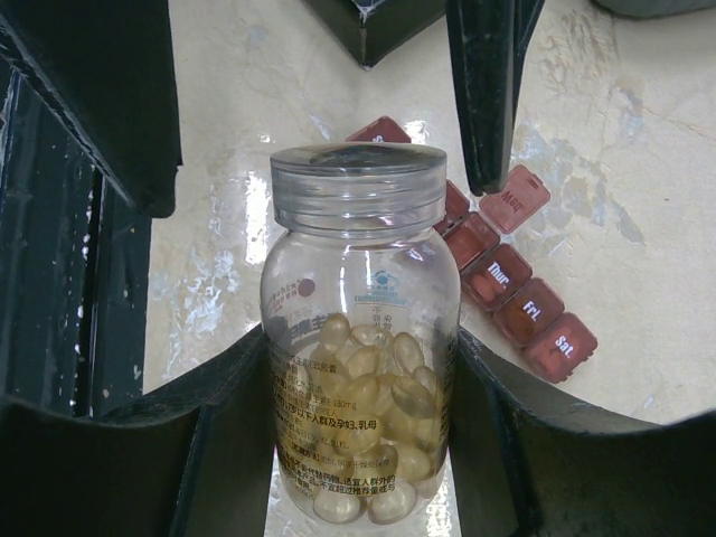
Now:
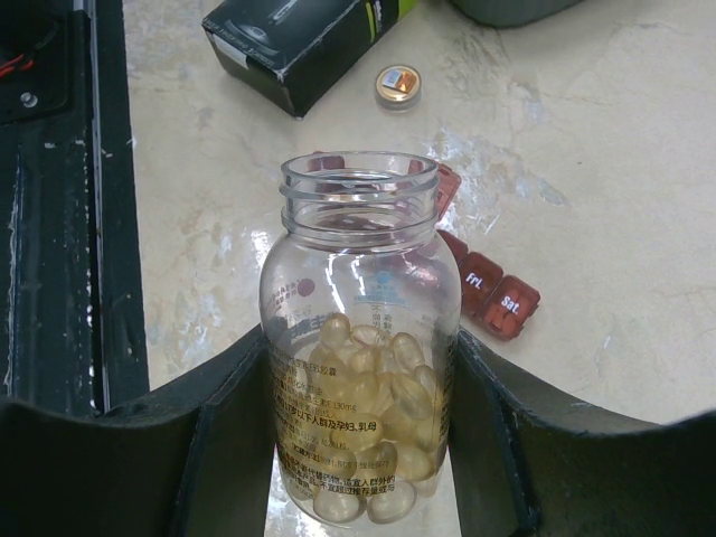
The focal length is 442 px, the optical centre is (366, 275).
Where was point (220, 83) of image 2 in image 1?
[282, 1]
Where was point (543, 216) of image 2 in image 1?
[613, 250]
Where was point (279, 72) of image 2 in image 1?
[363, 9]
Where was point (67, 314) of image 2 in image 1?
[59, 239]
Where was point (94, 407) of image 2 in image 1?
[78, 353]
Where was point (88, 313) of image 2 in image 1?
[85, 244]
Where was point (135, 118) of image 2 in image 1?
[171, 16]
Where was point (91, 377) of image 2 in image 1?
[79, 318]
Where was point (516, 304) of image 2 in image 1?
[570, 347]
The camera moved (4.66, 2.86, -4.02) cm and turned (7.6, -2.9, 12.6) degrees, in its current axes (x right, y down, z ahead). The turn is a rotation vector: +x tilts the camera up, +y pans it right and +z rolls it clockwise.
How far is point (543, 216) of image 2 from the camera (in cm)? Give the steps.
Same point in image 1: (613, 250)
Lens distortion: small
With the camera's turn undone = (613, 250) rotated by (-7.6, 2.9, -12.6) degrees = (636, 251)
Parallax in x = 636 - 543 = 93 px
Pixels from centre = 636 - 366 = 270 px
Depth = (focal length * move right - pixels from centre * move ahead) / parallax = (442 * 4.66 - 270 * (-4.02)) / 93 = (2059.72 - (-1085.4)) / 93 = 3145.12 / 93 = 33.8 cm
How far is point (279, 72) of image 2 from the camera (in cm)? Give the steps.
Same point in image 1: (363, 9)
Lens distortion: small
With the camera's turn undone = (363, 9) rotated by (-7.6, 2.9, -12.6) degrees = (337, 87)
Parallax in x = 337 - 279 = 58 px
Pixels from centre = 337 - 366 = -29 px
Depth = (focal length * move right - pixels from centre * move ahead) / parallax = (442 * 4.66 - (-29) * (-4.02)) / 58 = (2059.72 - 116.58) / 58 = 1943.14 / 58 = 33.5 cm
